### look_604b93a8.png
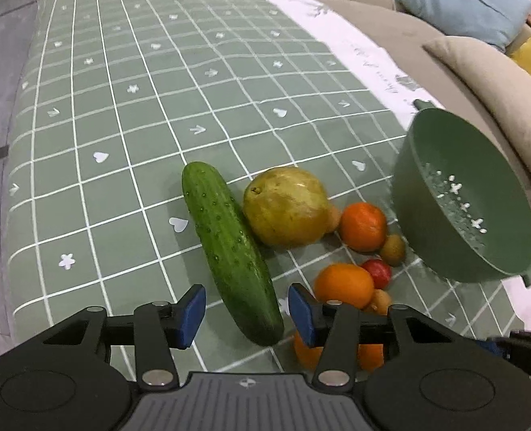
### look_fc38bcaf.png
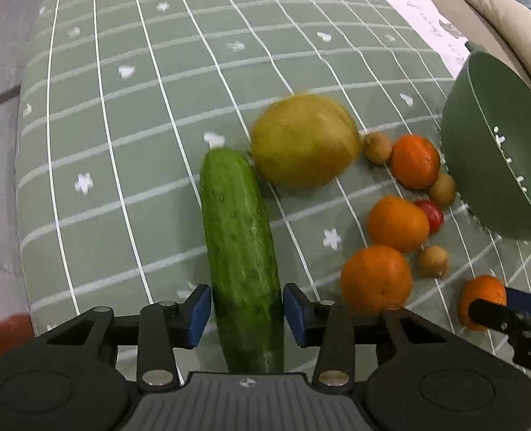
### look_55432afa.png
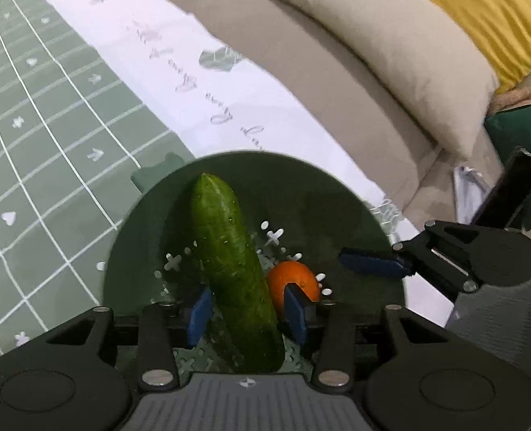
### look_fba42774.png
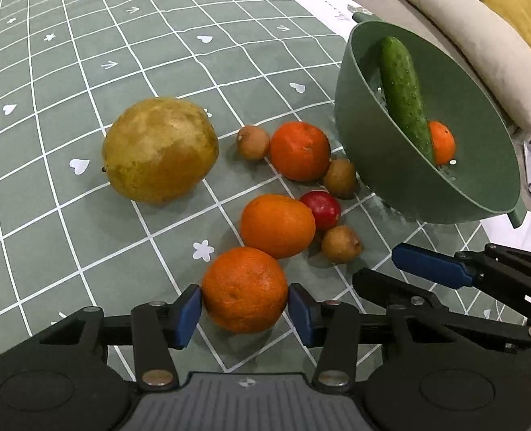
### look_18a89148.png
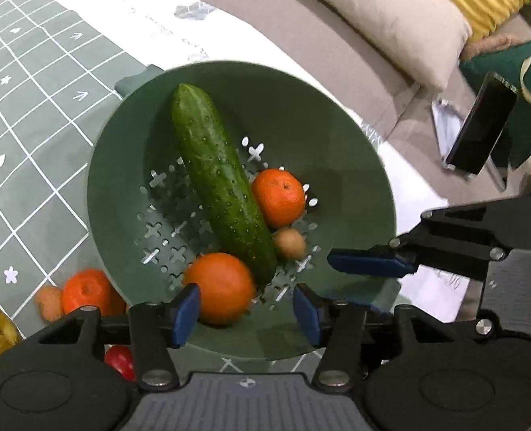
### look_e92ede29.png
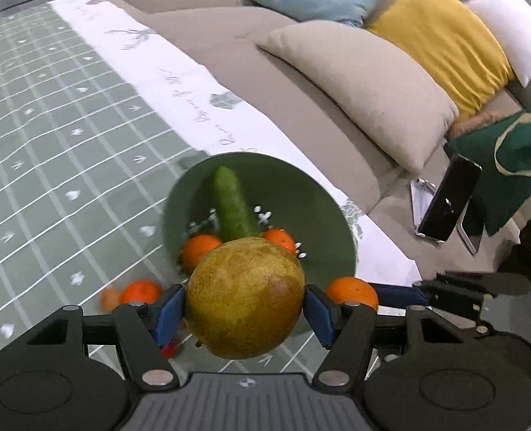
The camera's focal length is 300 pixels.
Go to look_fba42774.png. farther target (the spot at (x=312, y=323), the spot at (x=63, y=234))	the spot at (x=63, y=234)
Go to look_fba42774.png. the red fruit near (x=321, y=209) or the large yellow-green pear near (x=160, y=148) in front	the large yellow-green pear
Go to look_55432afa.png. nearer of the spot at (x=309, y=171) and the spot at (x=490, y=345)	the spot at (x=490, y=345)
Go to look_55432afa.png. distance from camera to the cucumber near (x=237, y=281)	18.6 cm
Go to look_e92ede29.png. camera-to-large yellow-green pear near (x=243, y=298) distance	12.6 cm
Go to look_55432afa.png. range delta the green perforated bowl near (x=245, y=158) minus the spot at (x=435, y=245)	3.0 cm
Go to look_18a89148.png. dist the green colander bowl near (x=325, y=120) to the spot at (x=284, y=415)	21.1 cm
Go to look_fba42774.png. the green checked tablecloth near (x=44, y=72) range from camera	19.6 cm
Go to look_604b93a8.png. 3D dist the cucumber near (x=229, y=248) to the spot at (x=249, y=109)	18.4 cm
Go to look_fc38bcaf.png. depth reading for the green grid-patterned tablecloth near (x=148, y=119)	20.4 cm
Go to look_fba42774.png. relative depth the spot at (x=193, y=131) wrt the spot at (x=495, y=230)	-13.1 cm
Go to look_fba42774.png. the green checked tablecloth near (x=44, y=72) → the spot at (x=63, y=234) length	16.7 cm
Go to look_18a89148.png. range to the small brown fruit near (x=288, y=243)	22.4 cm
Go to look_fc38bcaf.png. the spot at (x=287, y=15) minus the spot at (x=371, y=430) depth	22.7 cm
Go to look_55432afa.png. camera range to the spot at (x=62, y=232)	20.3 cm
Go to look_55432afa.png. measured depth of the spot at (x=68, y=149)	22.9 cm
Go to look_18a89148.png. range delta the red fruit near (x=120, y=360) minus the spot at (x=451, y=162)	-21.0 cm
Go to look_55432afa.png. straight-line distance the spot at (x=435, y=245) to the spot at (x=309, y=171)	9.9 cm
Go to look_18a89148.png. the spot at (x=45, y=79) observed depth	22.0 cm
